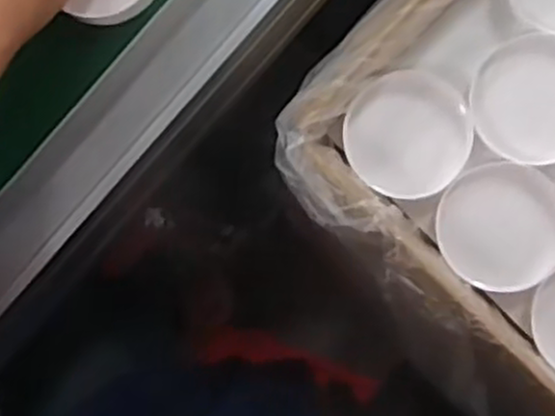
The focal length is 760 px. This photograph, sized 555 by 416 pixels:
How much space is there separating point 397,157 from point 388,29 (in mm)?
81

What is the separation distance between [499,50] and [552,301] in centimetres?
15.7

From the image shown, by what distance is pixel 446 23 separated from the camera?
0.47 m

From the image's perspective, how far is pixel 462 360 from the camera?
0.48 meters

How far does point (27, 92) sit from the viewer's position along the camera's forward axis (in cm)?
48.8

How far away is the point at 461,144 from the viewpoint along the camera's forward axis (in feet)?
1.53

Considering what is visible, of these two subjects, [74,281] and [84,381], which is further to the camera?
[84,381]

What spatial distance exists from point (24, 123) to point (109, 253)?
11.9cm

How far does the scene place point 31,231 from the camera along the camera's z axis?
47.1 cm

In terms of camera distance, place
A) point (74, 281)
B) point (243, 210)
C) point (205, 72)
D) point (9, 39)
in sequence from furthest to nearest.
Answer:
point (243, 210)
point (74, 281)
point (205, 72)
point (9, 39)

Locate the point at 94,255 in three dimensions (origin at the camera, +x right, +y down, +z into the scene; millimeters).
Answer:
(-128, 33, 536)

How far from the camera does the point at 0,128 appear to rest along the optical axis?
1.603ft

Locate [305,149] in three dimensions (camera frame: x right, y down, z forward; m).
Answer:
(0.017, -0.034, 0.448)

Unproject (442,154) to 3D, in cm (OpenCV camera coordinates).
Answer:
(10.2, -3.3, 46.9)

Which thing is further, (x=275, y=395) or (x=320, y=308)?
(x=320, y=308)

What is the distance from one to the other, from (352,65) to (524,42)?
0.11 m

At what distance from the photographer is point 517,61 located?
0.47 meters

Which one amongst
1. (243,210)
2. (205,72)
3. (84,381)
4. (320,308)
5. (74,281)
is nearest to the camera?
(205,72)

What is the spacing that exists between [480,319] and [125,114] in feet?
0.80

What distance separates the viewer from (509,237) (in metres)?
0.47

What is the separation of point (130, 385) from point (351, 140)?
0.870 feet

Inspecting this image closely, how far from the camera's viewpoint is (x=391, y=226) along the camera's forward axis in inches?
17.34

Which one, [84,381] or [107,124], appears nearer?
[107,124]
